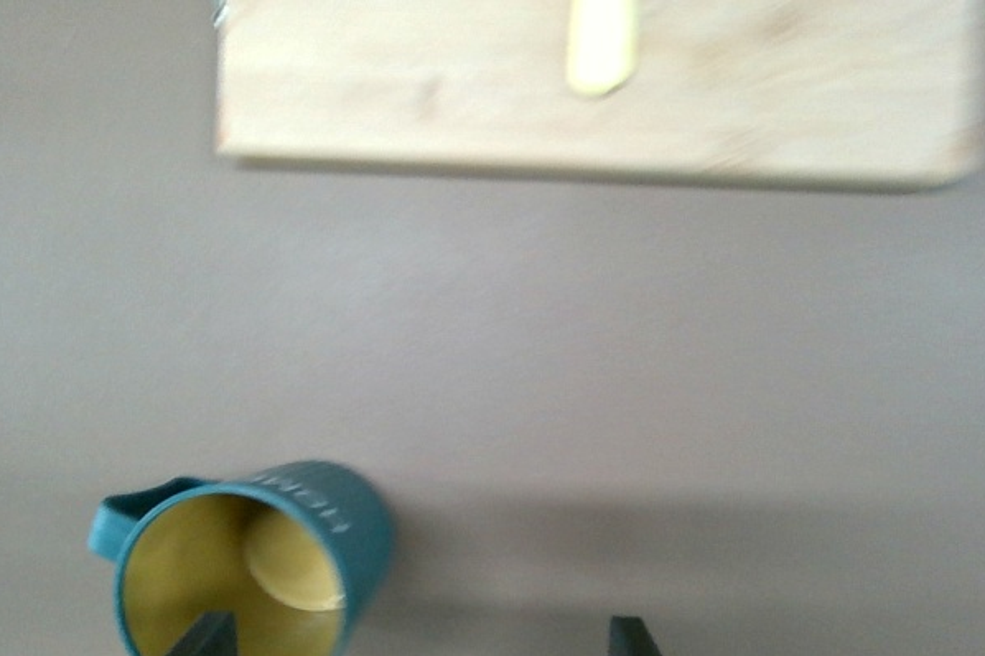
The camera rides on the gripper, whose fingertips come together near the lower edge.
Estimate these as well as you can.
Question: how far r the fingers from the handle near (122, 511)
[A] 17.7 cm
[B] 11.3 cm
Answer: A

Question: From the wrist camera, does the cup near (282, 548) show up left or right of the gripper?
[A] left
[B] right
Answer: A

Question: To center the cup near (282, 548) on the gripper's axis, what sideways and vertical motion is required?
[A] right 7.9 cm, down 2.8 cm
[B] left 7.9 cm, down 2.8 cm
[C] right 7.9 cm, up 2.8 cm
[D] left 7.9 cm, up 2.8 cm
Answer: B

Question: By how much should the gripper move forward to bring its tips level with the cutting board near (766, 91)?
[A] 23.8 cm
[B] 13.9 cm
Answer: B

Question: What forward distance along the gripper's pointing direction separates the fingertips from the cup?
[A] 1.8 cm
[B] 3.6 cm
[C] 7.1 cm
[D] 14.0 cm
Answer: D

